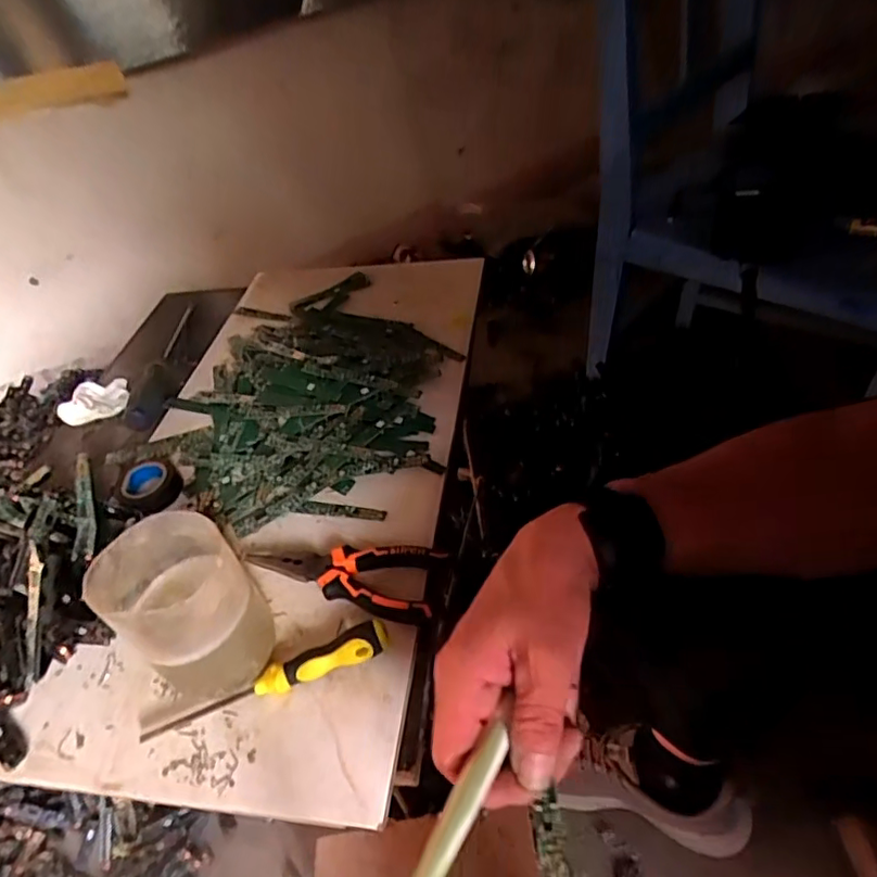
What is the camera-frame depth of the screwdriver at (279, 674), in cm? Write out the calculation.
Edge pixels: (140, 740), (387, 629)
True size across the view: about 17.2 cm
Apparent size = sqrt((387 - 140)^2 + (740 - 629)^2) = 271 px
Focal length: about 610 px
Depth = focal length * true size / apparent size = 610 * 17.2 / 271 = 38.7 cm
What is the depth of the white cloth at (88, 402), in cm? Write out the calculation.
Edge pixels: (56, 412), (129, 391)
True size across the view: about 8.1 cm
Apparent size = sqrt((129 - 56)^2 + (412 - 391)^2) = 76 px
Depth = focal length * true size / apparent size = 610 * 8.1 / 76 = 65.0 cm
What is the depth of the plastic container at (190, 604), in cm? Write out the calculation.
Edge pixels: (121, 533), (258, 676)
True size across the view: about 12.5 cm
Apparent size = sqrt((258 - 121)^2 + (676 - 533)^2) = 198 px
Depth = focal length * true size / apparent size = 610 * 12.5 / 198 = 38.5 cm
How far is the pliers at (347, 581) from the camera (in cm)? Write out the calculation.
Edge pixels: (245, 554), (450, 564)
True size across the view: about 14.9 cm
Apparent size = sqrt((450 - 245)^2 + (564 - 554)^2) = 205 px
Depth = focal length * true size / apparent size = 610 * 14.9 / 205 = 44.3 cm
